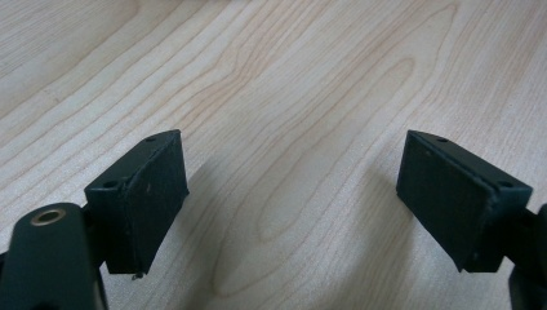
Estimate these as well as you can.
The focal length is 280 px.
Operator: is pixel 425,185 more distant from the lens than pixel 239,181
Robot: No
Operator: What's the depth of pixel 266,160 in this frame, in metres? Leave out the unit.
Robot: 0.108
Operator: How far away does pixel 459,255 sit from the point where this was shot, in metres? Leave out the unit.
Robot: 0.069
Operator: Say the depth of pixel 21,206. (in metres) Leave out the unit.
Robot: 0.100
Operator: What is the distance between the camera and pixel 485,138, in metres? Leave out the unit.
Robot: 0.113
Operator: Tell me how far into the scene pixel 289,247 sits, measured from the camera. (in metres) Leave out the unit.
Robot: 0.095
